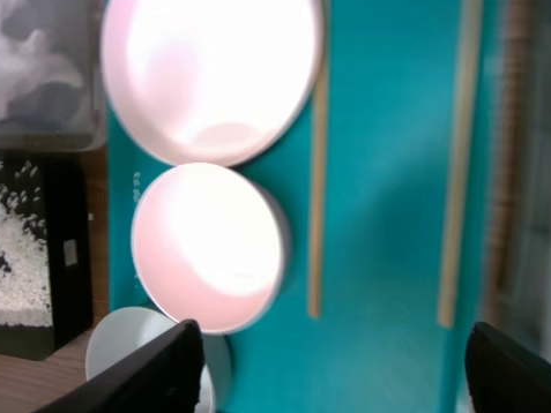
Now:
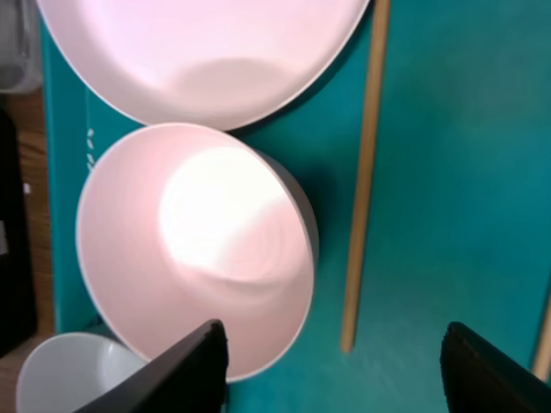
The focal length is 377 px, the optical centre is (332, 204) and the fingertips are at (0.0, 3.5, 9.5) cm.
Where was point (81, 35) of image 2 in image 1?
[133, 110]
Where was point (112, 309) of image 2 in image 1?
[156, 290]
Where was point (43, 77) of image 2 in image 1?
[107, 139]
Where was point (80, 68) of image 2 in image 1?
[132, 131]
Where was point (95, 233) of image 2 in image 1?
[144, 240]
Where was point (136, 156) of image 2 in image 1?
[170, 187]
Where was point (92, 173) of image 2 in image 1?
[141, 200]
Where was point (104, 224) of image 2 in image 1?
[150, 235]
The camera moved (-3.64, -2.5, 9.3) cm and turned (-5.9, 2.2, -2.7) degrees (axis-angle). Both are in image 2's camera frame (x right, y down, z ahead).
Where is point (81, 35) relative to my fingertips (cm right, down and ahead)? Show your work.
Same point in image 1: (133, 110)
Lens distortion: small
Corrected for the turn = (133, 110) rotated by (5.9, -2.2, 2.7) degrees = (113, 55)
Shift in x = 113 - 81 = 32 px
Pixels from centre = 113 - 332 = -219 px
Depth = (focal length * move right - pixels from centre * move ahead) / shift = (377 * (-3.64) - (-219) * 9.3) / 32 = (-1372.28 - (-2036.7)) / 32 = 664.42 / 32 = 20.8 cm
Right of the camera ~ -14.0 cm
Down from the camera ~ -9.6 cm
From the fingertips = (right, down, depth) - fingertips = (-14.0, -9.6, 20.8) - (0.0, 3.5, 9.5) = (-14.0, -13.1, 11.3) cm
Between the fingers? no
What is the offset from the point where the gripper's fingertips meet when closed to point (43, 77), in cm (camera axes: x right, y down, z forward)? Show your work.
Same point in image 1: (107, 139)
Lens distortion: small
Corrected for the turn = (107, 139) rotated by (5.9, -2.2, 2.7) degrees = (85, 84)
Shift in x = 85 - 43 = 42 px
Pixels from centre = 85 - 332 = -247 px
Depth = (focal length * move right - pixels from centre * move ahead) / shift = (377 * (-3.64) - (-247) * 9.3) / 42 = (-1372.28 - (-2297.1)) / 42 = 924.82 / 42 = 22.0 cm
Right of the camera ~ -17.1 cm
Down from the camera ~ -7.6 cm
From the fingertips = (right, down, depth) - fingertips = (-17.1, -7.6, 22.0) - (0.0, 3.5, 9.5) = (-17.1, -11.1, 12.5) cm
Between the fingers? no
